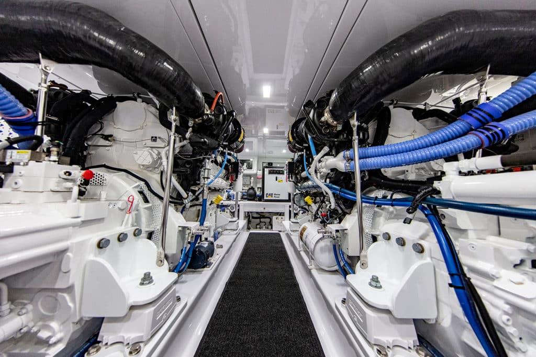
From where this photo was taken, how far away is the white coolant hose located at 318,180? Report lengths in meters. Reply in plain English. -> From where the picture was taken, the white coolant hose located at 318,180 is about 1.641 m away.
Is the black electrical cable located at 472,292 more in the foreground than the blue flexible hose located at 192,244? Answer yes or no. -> Yes
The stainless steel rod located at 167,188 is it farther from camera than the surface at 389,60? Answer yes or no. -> Yes
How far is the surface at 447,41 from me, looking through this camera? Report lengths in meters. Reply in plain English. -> From the viewpoint of this photo, the surface at 447,41 is 0.939 m away.
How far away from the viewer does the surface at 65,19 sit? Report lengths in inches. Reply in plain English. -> The estimated depth of the surface at 65,19 from the camera is 38.3 in.
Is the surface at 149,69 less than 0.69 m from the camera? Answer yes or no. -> No
